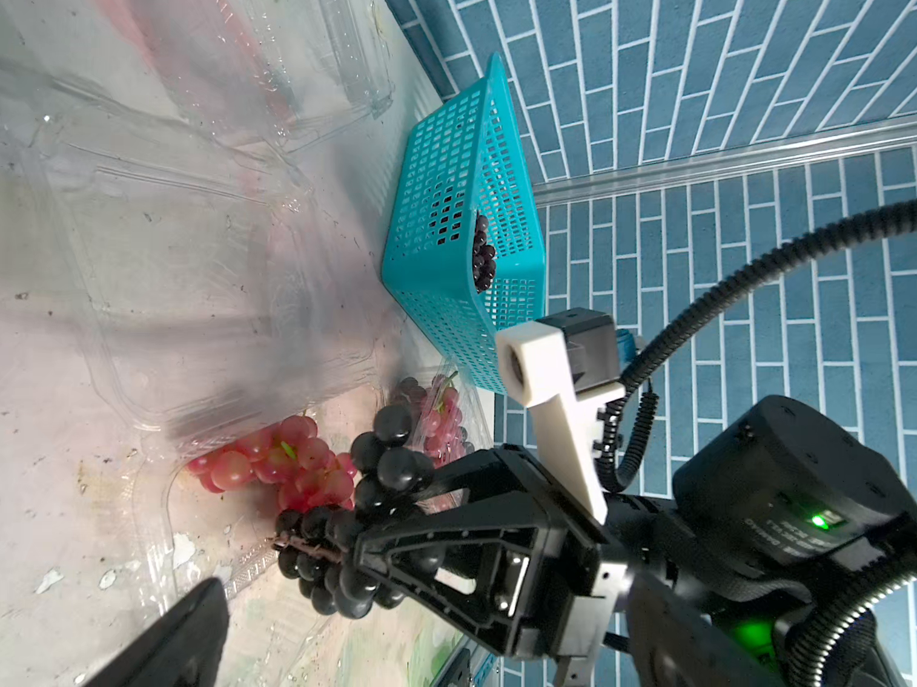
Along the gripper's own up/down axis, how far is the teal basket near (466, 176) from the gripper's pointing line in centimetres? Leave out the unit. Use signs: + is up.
5.2
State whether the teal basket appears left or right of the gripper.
right
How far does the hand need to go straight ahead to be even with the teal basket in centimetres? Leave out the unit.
32.2
